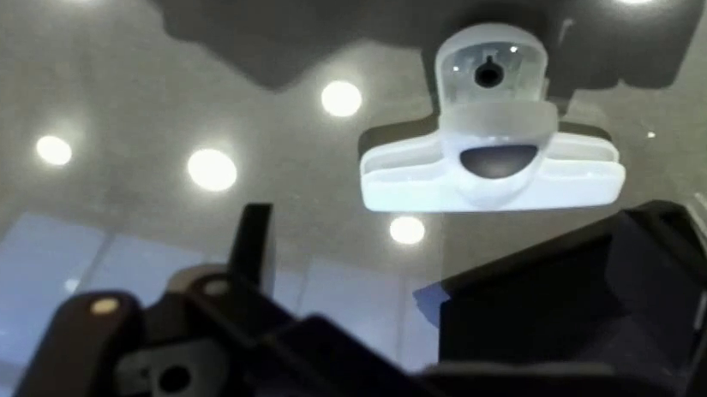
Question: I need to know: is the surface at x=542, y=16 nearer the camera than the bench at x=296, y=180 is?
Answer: yes

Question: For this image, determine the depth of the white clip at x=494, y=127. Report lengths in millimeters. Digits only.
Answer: 173

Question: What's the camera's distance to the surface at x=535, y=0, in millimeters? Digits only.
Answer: 188

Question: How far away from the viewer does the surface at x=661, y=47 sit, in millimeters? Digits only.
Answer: 193

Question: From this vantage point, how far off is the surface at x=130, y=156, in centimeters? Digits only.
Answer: 25.6

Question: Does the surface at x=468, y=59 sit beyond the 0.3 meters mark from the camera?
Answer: no

